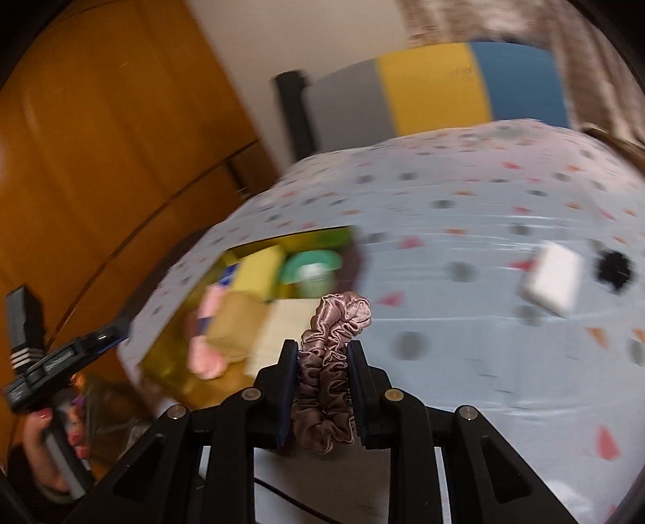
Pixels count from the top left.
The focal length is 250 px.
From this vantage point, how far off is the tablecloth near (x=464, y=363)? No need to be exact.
184 millimetres
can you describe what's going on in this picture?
a black gripper is holding a shiny brownish-pink scrunchie over a surface with a patterned pale cover. behind it there's a gold-coloured tray full of assorted items, with a white block and a fuzzy black thing off to the right. a hand with painted nails is holding a black device at the left, and there's a chair with grey, yellow and blue sections at the back.
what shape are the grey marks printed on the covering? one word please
round
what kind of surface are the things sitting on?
they're on a surface covered with a pale sheet printed with colourful dots and triangles.
